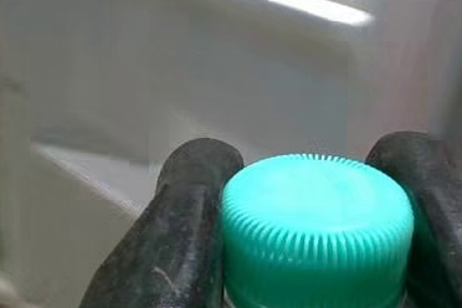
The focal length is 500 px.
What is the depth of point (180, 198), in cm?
7.5
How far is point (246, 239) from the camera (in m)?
0.070
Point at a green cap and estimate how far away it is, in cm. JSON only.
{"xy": [316, 226], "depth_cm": 6.9}
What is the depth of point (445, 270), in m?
0.064
